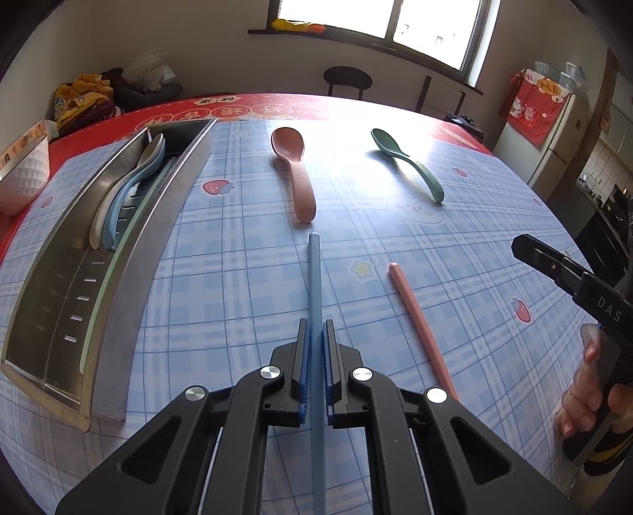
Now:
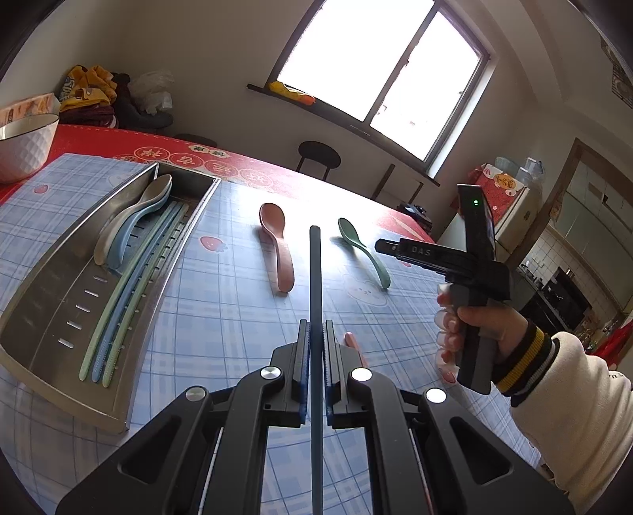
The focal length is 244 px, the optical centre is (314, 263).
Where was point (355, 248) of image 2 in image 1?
[397, 160]
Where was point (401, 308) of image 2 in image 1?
[461, 224]
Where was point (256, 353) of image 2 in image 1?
[265, 308]
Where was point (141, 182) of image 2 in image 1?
[133, 152]
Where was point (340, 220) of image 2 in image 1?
[374, 131]
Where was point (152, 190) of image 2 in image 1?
[146, 155]
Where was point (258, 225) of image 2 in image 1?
[272, 153]
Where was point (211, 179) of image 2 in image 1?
[207, 121]
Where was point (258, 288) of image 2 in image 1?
[272, 223]
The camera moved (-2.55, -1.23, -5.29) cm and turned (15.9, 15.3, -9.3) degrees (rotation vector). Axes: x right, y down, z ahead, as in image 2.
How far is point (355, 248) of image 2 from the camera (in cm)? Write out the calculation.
Same point in image 1: (397, 160)
Lens distortion: too large to triangulate
Depth by eye ≈ 39.0 cm
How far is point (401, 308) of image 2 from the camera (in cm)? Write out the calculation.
Same point in image 1: (461, 224)
Lens distortion: too large to triangulate
Depth by eye ≈ 30.9 cm
